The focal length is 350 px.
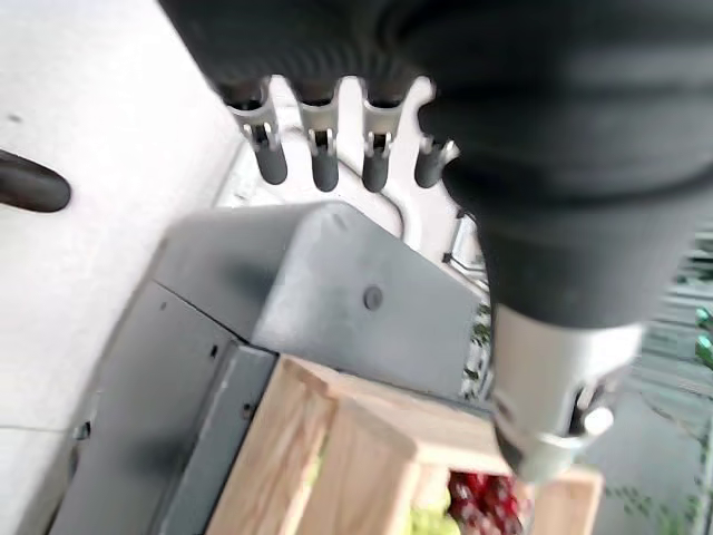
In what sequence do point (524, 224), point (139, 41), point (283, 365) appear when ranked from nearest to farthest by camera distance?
point (524, 224) → point (283, 365) → point (139, 41)

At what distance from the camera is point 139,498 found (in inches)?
10.19

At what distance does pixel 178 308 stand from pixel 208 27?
37.1cm

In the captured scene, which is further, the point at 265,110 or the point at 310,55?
the point at 265,110

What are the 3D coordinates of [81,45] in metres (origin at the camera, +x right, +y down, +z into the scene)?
(-0.440, -0.377, 0.537)

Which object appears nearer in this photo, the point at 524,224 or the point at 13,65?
the point at 524,224

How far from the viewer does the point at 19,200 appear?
48.6cm

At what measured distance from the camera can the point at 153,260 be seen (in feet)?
2.011

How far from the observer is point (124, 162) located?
0.581 metres

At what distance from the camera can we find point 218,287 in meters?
0.330

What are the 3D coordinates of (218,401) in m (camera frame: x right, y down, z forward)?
(-0.100, 0.080, 0.241)

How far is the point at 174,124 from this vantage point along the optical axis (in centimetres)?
62.5

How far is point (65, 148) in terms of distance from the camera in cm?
53.3

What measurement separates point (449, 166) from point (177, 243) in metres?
0.532

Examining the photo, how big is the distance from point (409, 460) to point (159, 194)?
0.641 metres

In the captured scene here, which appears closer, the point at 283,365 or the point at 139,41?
the point at 283,365

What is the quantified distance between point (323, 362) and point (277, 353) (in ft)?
0.136

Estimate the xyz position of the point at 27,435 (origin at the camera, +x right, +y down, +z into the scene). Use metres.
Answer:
(-0.509, 0.224, 0.520)

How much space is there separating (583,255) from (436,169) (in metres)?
0.117

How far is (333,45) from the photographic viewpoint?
2.56 inches

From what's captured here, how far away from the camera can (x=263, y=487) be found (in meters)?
0.215

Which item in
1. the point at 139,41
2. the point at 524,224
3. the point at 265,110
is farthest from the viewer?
the point at 139,41

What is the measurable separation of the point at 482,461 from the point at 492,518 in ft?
0.783
